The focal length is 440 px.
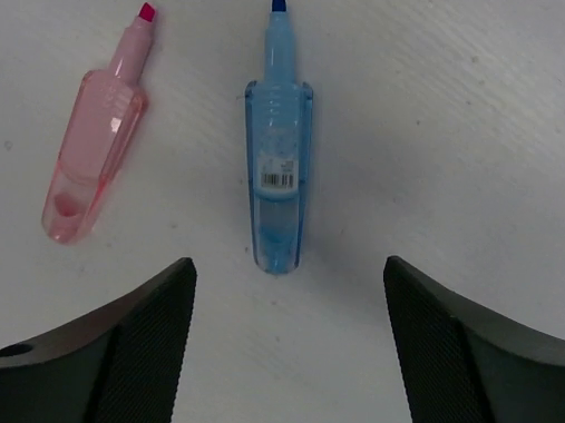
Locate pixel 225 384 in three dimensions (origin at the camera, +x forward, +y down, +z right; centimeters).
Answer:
(23.3, 9.2, -3.0)

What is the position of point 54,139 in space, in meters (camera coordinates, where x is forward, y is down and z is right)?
(0.202, -0.033, -0.105)

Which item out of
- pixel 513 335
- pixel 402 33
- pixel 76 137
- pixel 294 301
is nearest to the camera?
pixel 513 335

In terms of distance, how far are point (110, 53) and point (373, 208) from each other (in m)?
0.13

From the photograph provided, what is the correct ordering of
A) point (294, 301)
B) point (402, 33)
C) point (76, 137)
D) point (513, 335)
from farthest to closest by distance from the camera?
point (294, 301), point (76, 137), point (402, 33), point (513, 335)

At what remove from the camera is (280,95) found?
168 millimetres

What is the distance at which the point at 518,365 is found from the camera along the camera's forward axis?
0.06 m

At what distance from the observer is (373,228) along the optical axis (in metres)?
0.19

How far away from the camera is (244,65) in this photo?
17.8 cm

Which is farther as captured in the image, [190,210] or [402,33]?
[190,210]

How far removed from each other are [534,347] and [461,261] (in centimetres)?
12.6

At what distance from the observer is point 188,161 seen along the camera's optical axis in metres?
0.20

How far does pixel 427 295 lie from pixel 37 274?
0.20 m

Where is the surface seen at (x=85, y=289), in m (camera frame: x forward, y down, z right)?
(0.226, 0.040, -0.101)

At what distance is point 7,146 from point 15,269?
65 millimetres

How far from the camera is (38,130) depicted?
201 mm

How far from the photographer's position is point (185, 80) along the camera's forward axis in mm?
184

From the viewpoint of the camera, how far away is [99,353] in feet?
0.26

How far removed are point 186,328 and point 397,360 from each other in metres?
0.12

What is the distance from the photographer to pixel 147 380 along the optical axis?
101 millimetres

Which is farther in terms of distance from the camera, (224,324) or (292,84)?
(224,324)

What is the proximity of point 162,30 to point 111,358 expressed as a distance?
0.14 meters
